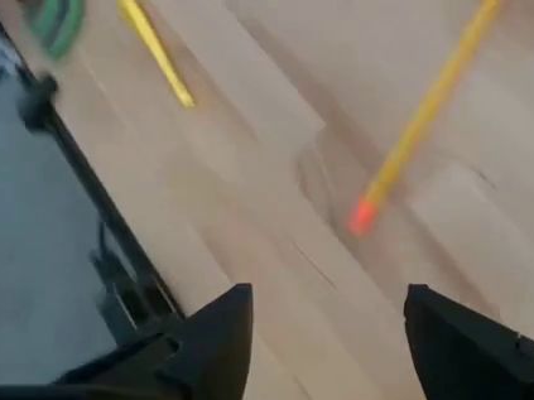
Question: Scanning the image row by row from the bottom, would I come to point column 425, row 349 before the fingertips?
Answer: yes

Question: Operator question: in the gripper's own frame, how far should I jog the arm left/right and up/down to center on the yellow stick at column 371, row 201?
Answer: right: 4.2 cm and down: 2.4 cm

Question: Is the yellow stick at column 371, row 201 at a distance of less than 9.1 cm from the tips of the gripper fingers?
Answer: no

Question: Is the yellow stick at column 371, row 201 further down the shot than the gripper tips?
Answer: no

